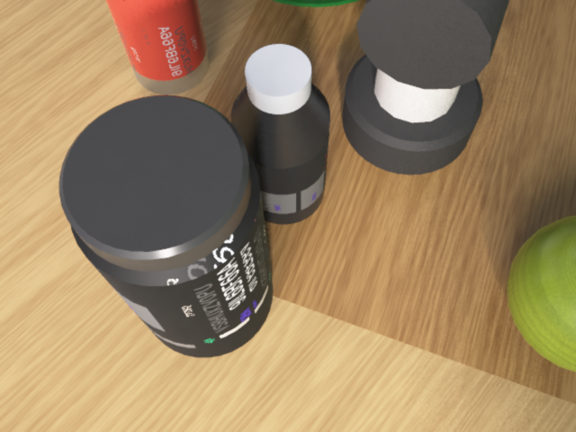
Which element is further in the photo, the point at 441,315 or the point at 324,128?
the point at 441,315

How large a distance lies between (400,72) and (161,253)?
164mm

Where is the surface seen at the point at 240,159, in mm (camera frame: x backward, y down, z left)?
(-206, -20, 17)

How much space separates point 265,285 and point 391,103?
13.2cm

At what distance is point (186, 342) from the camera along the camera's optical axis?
28.2 centimetres

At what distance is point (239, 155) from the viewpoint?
20.7cm

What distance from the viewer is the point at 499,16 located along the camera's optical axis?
262 mm

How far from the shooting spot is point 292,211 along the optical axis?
33.7 cm

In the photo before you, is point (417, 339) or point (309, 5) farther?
point (309, 5)

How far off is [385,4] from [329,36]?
0.161m

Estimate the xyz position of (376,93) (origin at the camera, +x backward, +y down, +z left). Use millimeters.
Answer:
(-346, -73, -53)

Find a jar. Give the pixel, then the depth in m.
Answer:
(173, 220), 0.196 m

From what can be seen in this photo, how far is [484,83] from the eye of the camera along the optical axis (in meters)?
0.395

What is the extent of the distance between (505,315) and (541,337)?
0.048 m

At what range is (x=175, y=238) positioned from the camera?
19.3 cm

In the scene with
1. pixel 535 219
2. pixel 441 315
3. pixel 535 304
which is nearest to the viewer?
pixel 535 304

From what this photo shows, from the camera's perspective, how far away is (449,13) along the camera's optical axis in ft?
0.818

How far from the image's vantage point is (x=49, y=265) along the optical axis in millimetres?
343
